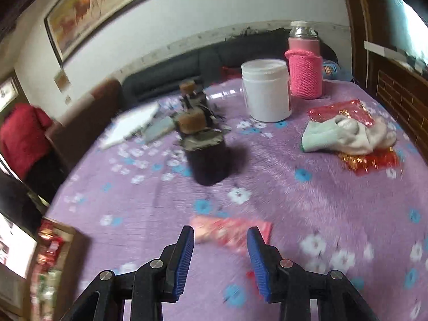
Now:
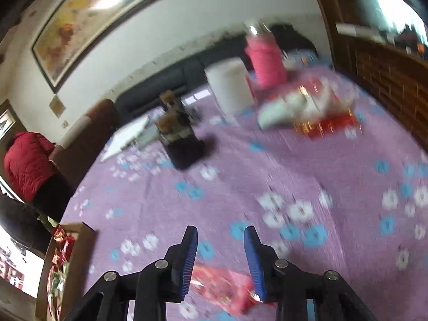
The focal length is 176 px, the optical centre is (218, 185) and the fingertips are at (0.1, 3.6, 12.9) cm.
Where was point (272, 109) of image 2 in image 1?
[319, 131]
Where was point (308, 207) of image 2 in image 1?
[352, 258]
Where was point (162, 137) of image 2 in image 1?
[181, 138]
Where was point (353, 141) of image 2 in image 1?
[393, 183]
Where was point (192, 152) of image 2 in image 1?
[220, 165]
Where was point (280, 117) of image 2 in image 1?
[329, 143]
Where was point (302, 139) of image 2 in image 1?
[346, 171]
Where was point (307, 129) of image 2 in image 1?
[354, 162]
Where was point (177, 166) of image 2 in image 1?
[198, 179]
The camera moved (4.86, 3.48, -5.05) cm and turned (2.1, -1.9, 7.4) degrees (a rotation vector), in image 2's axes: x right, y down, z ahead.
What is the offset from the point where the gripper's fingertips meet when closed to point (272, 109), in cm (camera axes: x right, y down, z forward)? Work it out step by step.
Match in image 1: (319, 131)
Lens distortion: too large to triangulate
Depth ~ 24.7 cm
Right of the camera ~ 8.4 cm
Down from the camera ~ -11.9 cm
From the fingertips = (right, down, depth) - fingertips = (8.4, -11.9, 24.7) - (0.1, 3.6, 12.9) = (8.3, -15.5, 11.8) cm
Is that point where the fingertips would close? no
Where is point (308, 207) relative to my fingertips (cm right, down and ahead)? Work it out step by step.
Match in image 1: (352, 258)
Lens distortion: too large to triangulate
Depth ~ 17.1 cm
Right of the camera ~ 9.8 cm
Down from the camera ~ 2.4 cm
From the fingertips = (right, down, depth) - fingertips = (9.8, 2.4, 17.1) - (0.1, 3.6, 12.9) = (9.7, -1.2, 4.2) cm
Is that point where the fingertips would close? no
